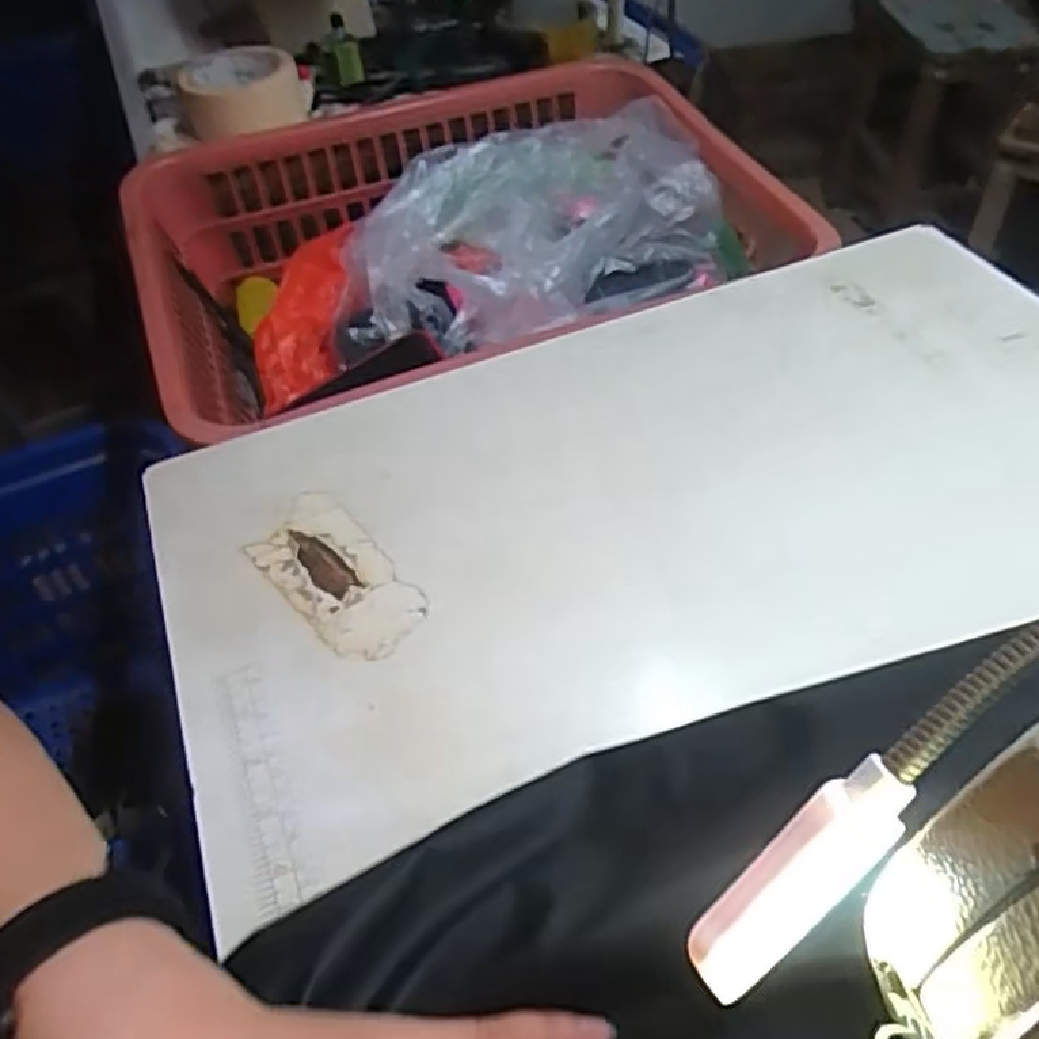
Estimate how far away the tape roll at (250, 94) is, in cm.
81.3
